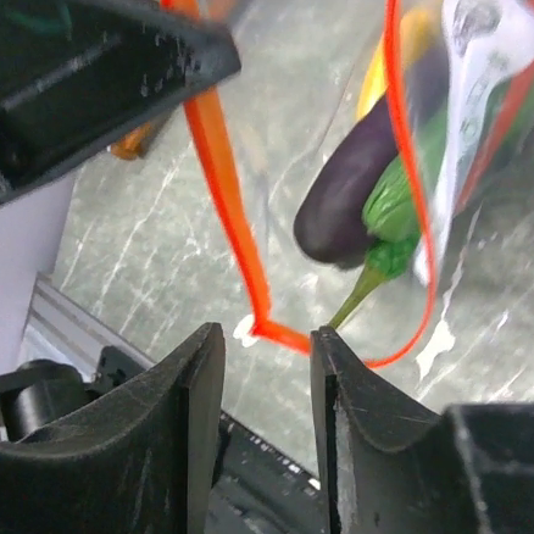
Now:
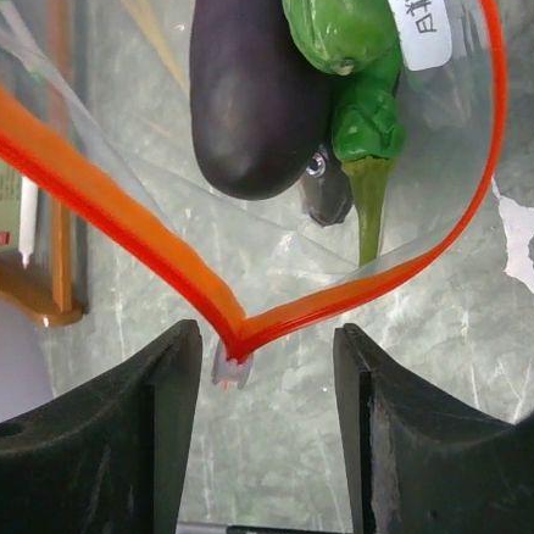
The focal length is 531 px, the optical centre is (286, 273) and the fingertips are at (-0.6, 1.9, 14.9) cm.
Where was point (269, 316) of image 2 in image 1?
[280, 326]
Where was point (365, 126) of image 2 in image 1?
[387, 257]
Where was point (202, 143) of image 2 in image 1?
[303, 218]
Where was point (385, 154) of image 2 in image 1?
[388, 275]
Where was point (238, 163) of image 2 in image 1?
[314, 242]
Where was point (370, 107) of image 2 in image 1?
[395, 252]
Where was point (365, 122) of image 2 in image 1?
[389, 256]
